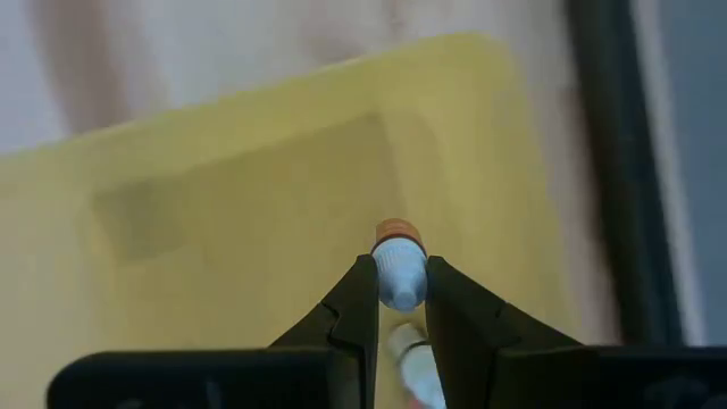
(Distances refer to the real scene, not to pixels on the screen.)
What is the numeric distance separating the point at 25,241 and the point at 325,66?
14.8 centimetres

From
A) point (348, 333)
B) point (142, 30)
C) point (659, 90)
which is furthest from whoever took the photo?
point (659, 90)

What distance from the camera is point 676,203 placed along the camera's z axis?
0.593ft

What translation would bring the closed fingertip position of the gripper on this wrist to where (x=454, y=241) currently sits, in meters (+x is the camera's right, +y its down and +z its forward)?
(0.032, -0.002, 0.066)

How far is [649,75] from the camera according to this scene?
0.172m

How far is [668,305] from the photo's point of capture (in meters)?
0.174

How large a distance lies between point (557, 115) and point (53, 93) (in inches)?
8.73

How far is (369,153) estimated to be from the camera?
167 mm

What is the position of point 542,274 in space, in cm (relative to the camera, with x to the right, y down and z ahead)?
(8.8, 3.4, 18.1)

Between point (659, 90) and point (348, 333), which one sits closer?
point (348, 333)

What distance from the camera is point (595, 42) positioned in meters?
0.164

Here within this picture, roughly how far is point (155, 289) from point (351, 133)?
11.1 cm

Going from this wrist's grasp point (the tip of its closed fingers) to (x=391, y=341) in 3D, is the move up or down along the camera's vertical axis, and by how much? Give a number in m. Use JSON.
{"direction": "down", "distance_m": 0.046}

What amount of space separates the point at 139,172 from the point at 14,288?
0.238 ft

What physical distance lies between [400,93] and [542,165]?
0.076 m

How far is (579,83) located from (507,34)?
0.043m

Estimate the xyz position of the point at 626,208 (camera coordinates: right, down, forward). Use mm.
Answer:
(122, 1, 170)

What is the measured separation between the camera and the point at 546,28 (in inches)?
6.71

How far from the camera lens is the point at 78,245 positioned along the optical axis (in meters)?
0.157

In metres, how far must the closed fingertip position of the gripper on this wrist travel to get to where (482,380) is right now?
0.048

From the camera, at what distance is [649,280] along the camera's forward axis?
0.172 meters

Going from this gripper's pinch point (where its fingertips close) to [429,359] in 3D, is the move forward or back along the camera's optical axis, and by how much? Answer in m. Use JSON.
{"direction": "forward", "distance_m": 0.036}

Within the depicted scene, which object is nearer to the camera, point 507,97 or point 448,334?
point 448,334

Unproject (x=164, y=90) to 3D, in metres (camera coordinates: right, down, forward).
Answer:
(-0.085, -0.049, 0.155)

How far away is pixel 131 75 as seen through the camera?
153 mm

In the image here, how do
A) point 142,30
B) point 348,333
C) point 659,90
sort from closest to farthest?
point 348,333, point 142,30, point 659,90
